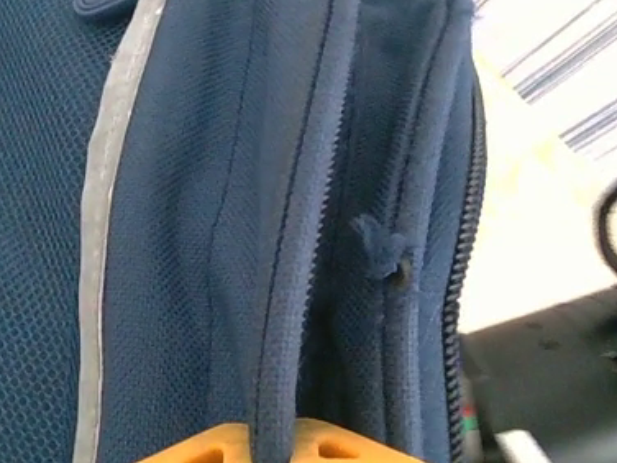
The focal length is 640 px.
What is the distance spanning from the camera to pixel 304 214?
8.1cm

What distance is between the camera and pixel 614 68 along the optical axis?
664mm

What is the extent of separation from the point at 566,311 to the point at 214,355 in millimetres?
113

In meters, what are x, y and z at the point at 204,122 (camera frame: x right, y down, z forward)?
(-0.020, -0.021, 0.121)

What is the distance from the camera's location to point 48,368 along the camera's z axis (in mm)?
125

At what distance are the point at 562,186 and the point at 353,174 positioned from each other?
22.18 inches

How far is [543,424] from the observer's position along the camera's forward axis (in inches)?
6.35

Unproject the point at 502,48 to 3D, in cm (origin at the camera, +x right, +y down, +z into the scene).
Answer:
(21.0, -19.9, 70.4)

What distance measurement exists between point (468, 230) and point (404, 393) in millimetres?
28

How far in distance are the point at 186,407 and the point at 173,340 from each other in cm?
1.2

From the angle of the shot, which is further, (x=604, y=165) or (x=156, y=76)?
(x=604, y=165)

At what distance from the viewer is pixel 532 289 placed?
528mm

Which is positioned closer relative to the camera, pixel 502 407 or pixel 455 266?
pixel 455 266

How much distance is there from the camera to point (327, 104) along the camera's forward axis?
8.5 centimetres

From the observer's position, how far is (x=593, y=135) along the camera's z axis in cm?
71.5

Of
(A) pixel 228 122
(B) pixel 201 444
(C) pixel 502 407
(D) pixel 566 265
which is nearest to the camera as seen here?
(B) pixel 201 444

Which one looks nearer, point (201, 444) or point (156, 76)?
point (201, 444)

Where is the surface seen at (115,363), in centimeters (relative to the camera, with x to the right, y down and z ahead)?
(-3.7, 2.5, 12.1)

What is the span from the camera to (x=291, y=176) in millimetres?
83

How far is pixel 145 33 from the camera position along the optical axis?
5.01 inches

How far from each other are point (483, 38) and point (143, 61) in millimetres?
647

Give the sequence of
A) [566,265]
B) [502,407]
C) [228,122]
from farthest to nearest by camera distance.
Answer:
[566,265] → [502,407] → [228,122]
